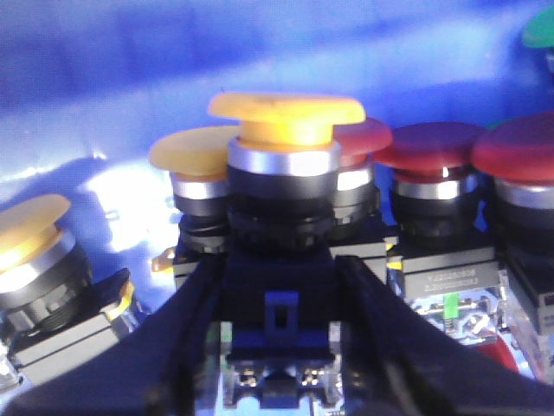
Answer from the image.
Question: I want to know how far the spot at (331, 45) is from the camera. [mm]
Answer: roughly 154 mm

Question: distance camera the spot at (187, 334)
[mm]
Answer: roughly 79 mm

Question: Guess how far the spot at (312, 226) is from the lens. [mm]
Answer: roughly 106 mm

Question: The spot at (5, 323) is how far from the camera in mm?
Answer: roughly 144 mm

